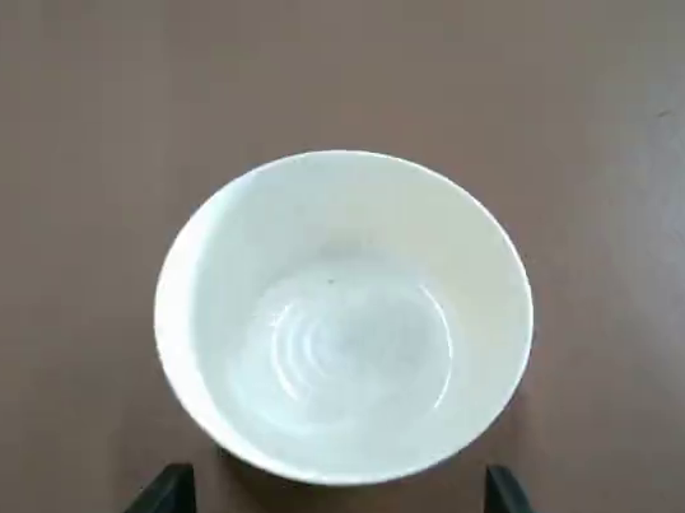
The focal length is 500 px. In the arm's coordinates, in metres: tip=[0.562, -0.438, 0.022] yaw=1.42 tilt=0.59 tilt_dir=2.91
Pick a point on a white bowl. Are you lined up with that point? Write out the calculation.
White bowl: at (340, 312)
Where the gripper would land: (342, 472)
Gap right in the image ≈ -0.003 m
Gap up in the image ≈ 0.065 m
Image right, in the arm's axes = (cos(yaw), sin(yaw)) = (cos(1.42), sin(1.42)) = (0.150, 0.989)
Image up, in the arm's axes = (-sin(yaw), cos(yaw)) = (-0.989, 0.150)
Move = gap right × image right + gap up × image up = -0.003 × (0.150, 0.989) + 0.065 × (-0.989, 0.150) = (-0.065, 0.007) m
New position = tip + move = (0.562, -0.438) + (-0.065, 0.007) = (0.497, -0.431) m
Distance to move = √((-0.065)² + 0.007²) = 0.065 m
Lined up (within 0.02 m)? 0.065 ≥ 0.02, so no
